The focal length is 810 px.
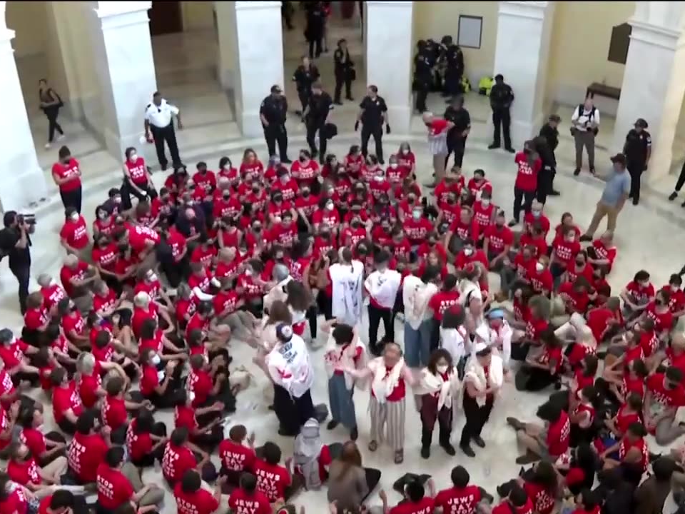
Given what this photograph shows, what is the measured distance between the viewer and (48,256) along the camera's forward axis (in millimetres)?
12717

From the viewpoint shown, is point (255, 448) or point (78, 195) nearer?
point (255, 448)

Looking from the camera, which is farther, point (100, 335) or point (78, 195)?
point (78, 195)

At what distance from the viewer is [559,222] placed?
13.3 m

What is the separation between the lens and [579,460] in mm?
7559

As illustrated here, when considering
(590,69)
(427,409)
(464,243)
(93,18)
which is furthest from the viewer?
(590,69)

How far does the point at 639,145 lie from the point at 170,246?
24.4 ft

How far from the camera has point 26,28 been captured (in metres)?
16.5

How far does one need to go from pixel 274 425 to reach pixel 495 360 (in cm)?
287

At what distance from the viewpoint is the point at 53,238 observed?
1319 cm

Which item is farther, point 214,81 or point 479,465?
point 214,81

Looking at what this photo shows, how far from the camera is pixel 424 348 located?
31.7 ft

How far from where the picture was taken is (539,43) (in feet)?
47.3

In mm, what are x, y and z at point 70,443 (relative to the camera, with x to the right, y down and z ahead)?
(-2926, 2008, 8792)

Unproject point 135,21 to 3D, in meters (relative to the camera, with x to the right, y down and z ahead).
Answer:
(-3.56, -4.07, 14.06)

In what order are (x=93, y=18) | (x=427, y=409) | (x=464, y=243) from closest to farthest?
1. (x=427, y=409)
2. (x=464, y=243)
3. (x=93, y=18)

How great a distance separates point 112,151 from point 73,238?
14.9ft

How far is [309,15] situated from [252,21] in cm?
458

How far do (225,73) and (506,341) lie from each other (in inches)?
442

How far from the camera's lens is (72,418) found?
28.3 feet

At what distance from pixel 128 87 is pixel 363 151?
436 cm

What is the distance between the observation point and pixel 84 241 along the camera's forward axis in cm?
1150

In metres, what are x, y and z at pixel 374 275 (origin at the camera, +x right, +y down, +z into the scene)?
(0.38, 0.22, 9.45)
